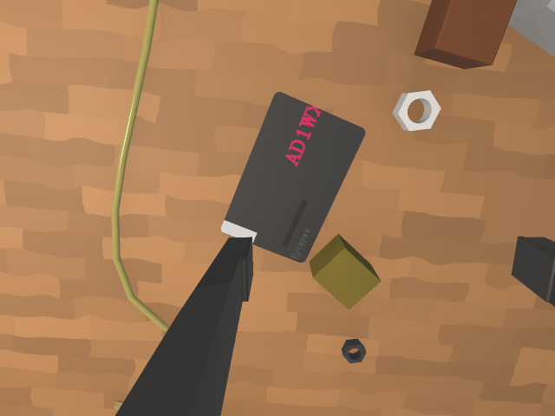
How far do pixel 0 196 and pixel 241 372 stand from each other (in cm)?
17.9

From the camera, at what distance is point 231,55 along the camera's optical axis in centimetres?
20.1

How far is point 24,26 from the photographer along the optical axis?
196 mm

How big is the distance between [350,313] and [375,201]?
7.3cm

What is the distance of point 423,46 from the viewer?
19.0 cm

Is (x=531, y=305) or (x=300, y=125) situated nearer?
(x=300, y=125)

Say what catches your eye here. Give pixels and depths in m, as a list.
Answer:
- card (292, 177): 0.218 m
- block (343, 272): 0.210 m
- nut (427, 113): 0.204 m

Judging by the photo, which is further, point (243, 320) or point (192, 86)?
point (243, 320)

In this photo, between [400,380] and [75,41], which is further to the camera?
[400,380]

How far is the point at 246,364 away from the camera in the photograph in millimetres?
252

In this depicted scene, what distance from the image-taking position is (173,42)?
0.199 meters

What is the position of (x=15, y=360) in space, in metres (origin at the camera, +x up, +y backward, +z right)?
(-0.098, -0.249, -0.169)

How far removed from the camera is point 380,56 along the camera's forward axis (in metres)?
0.202

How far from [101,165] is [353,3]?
6.27 inches

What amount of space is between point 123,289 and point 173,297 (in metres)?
0.031

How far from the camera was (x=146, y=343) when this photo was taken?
247 millimetres

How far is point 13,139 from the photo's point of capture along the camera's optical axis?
211mm

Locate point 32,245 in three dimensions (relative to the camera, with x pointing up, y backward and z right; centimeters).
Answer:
(-2.2, -22.8, -14.4)
